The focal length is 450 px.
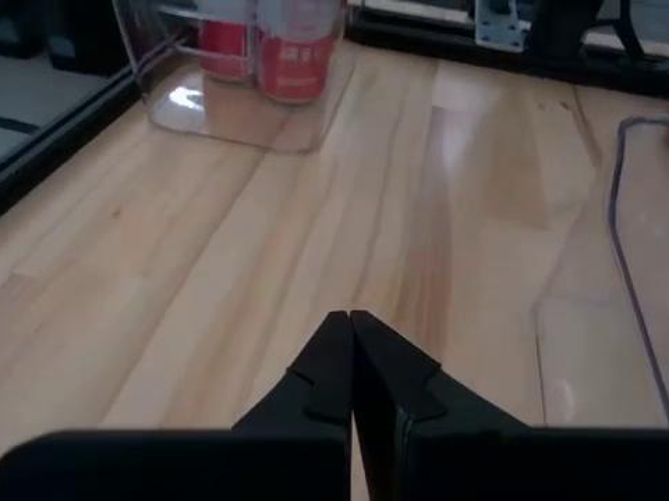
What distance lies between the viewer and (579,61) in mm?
497

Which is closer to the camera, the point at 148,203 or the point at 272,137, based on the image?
the point at 148,203

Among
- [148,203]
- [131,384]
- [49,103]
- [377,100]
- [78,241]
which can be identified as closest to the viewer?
[131,384]

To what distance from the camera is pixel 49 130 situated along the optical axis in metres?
0.314

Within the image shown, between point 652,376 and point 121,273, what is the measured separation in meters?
0.292

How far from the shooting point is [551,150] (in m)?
0.398

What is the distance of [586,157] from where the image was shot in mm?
396

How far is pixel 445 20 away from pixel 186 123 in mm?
361

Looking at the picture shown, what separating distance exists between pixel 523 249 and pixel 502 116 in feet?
0.602

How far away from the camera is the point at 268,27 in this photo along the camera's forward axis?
35.2cm

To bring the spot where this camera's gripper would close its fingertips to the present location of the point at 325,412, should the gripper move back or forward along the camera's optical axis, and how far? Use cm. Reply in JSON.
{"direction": "back", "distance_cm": 4.9}

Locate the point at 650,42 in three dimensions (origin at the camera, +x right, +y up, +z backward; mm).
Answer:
(383, 254, -577)

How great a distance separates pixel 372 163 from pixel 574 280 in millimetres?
161

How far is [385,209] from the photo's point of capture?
1.044 ft

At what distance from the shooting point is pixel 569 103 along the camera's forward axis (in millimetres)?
467

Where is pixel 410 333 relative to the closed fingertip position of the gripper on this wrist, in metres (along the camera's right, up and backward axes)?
(0.038, -0.024, -0.136)

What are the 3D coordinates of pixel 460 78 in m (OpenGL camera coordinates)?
(0.130, 0.180, -0.482)

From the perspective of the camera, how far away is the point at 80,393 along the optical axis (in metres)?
0.197

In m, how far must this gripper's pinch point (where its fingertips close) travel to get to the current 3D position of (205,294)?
0.155

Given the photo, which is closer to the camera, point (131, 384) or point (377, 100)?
point (131, 384)

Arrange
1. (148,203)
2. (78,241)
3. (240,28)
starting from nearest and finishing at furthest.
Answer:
(78,241)
(148,203)
(240,28)

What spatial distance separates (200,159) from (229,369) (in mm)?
181

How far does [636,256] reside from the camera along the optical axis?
31.3cm

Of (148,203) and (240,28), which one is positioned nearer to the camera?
(148,203)

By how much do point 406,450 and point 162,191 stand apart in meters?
0.282

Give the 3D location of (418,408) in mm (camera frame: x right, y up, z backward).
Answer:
(11, -22, -63)

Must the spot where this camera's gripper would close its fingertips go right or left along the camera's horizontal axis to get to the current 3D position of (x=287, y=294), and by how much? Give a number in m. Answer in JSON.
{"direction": "left", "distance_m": 0.029}
